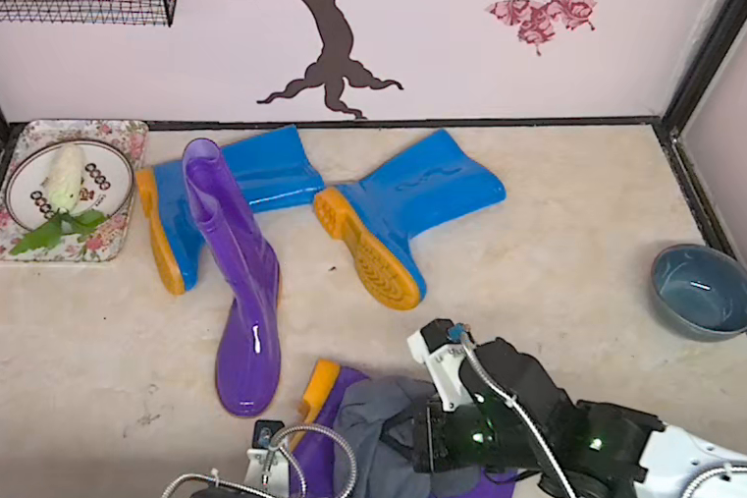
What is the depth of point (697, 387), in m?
0.935
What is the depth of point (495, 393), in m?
0.594
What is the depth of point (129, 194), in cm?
110.7
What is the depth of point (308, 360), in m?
0.956
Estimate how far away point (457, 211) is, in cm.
110.5
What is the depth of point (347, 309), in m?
0.999
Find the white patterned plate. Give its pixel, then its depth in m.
(108, 181), 1.139 m
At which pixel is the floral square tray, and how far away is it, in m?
(65, 192), 1.083 m
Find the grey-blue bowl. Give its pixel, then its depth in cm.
(699, 293), 100.5 cm
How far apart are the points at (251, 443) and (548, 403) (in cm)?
29.6
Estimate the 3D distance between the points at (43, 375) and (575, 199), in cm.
82.9
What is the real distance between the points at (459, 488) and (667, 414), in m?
0.328
